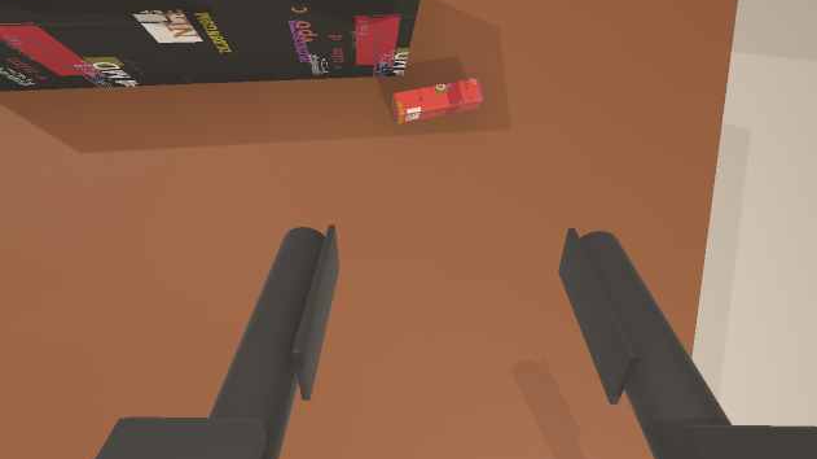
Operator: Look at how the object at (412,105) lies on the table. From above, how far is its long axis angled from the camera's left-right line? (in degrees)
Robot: approximately 13°
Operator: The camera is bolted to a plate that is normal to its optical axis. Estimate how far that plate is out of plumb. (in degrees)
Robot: approximately 83°
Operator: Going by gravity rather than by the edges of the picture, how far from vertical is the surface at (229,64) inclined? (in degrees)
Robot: approximately 0°
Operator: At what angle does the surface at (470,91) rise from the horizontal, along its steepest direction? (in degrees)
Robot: approximately 0°
